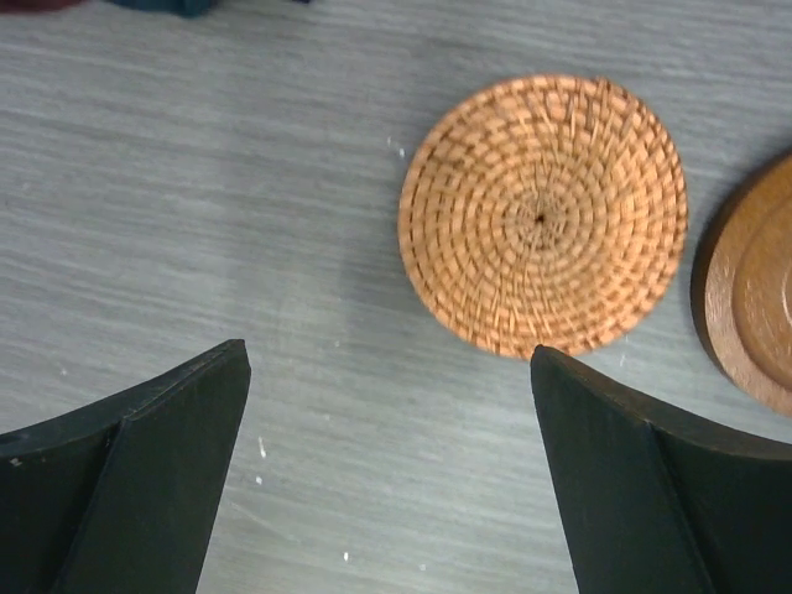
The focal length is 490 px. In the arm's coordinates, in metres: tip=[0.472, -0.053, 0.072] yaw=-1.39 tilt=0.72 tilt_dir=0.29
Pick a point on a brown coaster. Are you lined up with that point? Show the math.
Brown coaster: pixel (542, 209)
Going straight down, the gripper lands at: (402, 319)
Offset right in the image ~ 0.052 m
Offset up in the image ~ 0.045 m
Image right, in the arm's axes = (cos(yaw), sin(yaw)) = (cos(-1.39), sin(-1.39)) = (0.180, -0.984)
Image up, in the arm's axes = (-sin(yaw), cos(yaw)) = (0.984, 0.180)
Move = offset right * image right + offset up * image up = 0.052 * (0.180, -0.984) + 0.045 * (0.984, 0.180) = (0.054, -0.043) m
Target = tip + move = (0.472, -0.053) + (0.054, -0.043) = (0.526, -0.096) m
Length of the move = sqrt(0.054**2 + (-0.043)**2) = 0.069 m
Lined up (within 0.02 m)? 0.069 >= 0.02, so no
